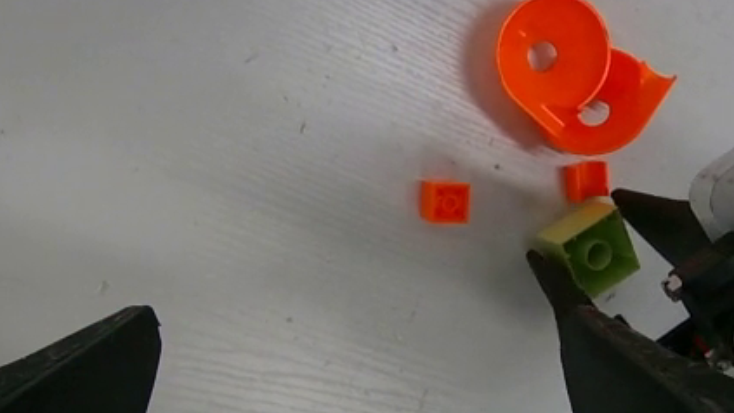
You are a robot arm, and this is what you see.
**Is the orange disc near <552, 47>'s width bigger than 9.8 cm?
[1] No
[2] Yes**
1

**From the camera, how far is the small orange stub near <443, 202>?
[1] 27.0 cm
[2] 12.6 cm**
1

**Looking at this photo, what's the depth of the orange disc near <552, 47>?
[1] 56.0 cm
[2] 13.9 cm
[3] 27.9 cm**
3

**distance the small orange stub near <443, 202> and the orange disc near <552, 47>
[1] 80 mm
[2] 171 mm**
1

